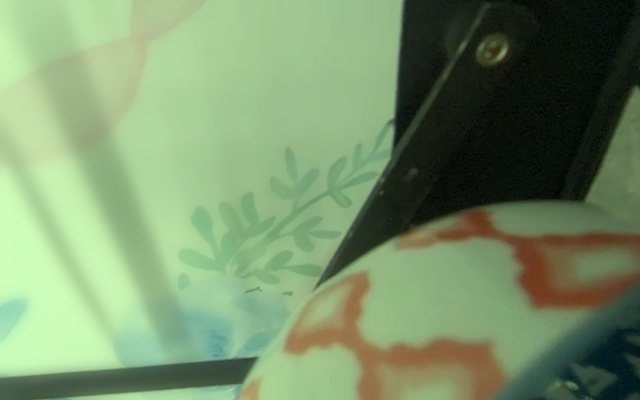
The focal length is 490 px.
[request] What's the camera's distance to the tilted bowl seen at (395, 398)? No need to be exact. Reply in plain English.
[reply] Looking through the camera, the tilted bowl seen at (395, 398) is about 6 cm away.
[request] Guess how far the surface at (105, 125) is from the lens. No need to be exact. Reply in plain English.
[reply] Looking through the camera, the surface at (105, 125) is about 20 cm away.
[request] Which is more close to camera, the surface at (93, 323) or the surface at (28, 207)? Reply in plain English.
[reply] From the camera's viewpoint, the closer of the surface at (93, 323) and the surface at (28, 207) is the surface at (28, 207).
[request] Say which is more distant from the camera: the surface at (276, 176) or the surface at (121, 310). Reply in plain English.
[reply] Looking at the surface at (276, 176) and the surface at (121, 310), the one further back is the surface at (121, 310).
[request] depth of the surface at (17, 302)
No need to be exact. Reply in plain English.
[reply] The surface at (17, 302) appears at a camera distance of 26 cm.
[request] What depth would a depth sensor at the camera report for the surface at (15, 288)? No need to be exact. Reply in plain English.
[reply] The camera's distance to the surface at (15, 288) comes out to 25 cm.
